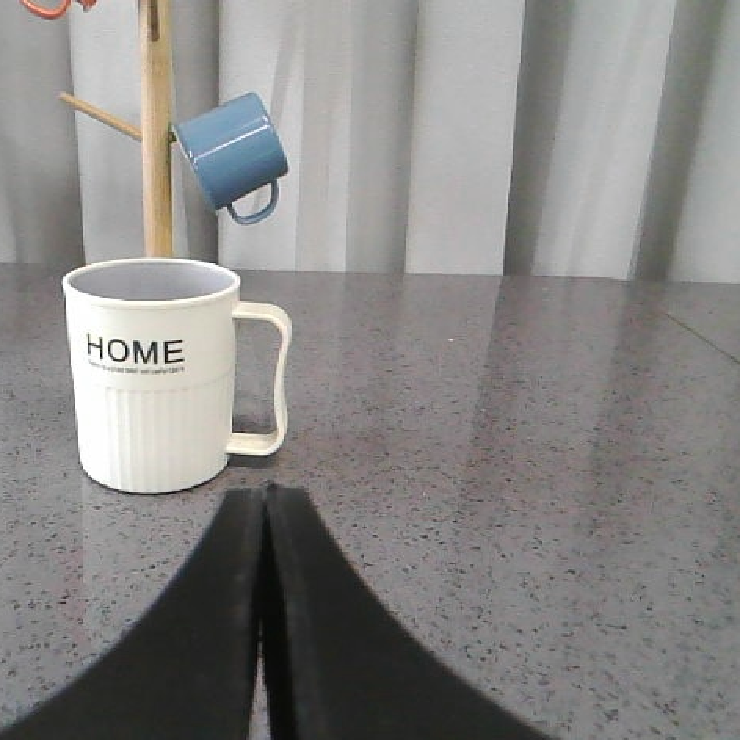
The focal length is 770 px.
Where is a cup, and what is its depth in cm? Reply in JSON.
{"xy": [149, 320], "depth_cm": 33.4}
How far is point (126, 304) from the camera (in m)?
0.33
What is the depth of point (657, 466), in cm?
40.9
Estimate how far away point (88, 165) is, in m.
0.74
